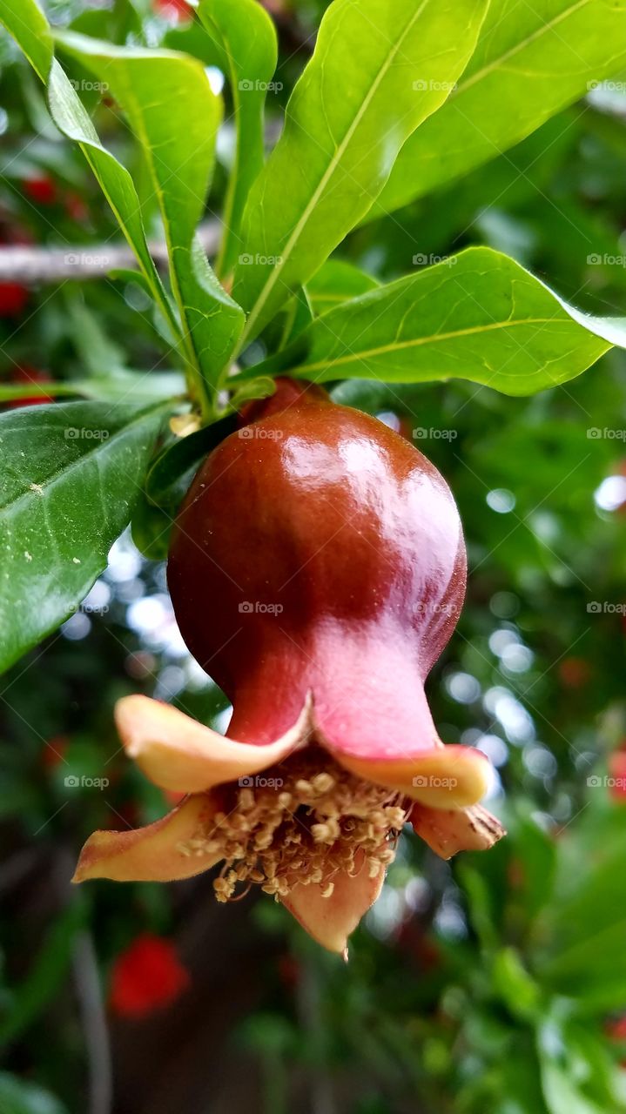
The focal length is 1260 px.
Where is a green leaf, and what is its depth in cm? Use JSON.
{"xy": [175, 176], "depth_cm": 12.2}
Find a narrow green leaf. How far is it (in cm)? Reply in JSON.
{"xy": [453, 331], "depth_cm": 12.6}
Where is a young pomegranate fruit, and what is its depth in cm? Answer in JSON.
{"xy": [307, 671], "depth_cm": 11.2}
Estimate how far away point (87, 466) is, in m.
0.13
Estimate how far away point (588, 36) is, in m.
0.13
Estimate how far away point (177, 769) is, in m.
0.10
